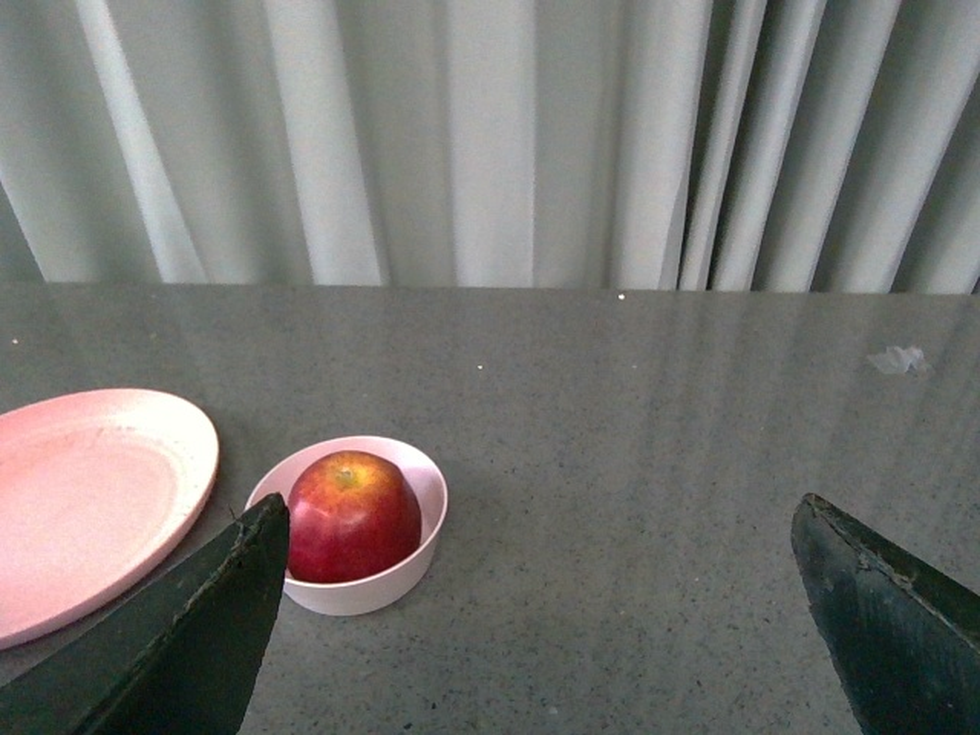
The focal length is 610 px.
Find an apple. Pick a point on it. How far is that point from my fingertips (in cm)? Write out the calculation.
Where the fingertips would meet: pixel (538, 511), depth: about 10.0 cm
Apple: pixel (356, 513), depth: about 32.5 cm
Ahead = object depth - fingertip depth = 32.5 - 10.0 = 22.5 cm
Right of the fingertips: about -7.9 cm
Down from the fingertips: about 5.1 cm
Straight-line distance = sqrt(ahead^2 + right^2 + down^2) = sqrt(22.5^2 + (-7.9)^2 + 5.1^2) = 24.4 cm
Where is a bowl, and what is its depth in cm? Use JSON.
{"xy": [372, 593], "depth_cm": 33.0}
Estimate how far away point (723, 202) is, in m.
0.655
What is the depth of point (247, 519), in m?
0.090
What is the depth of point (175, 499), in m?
0.423
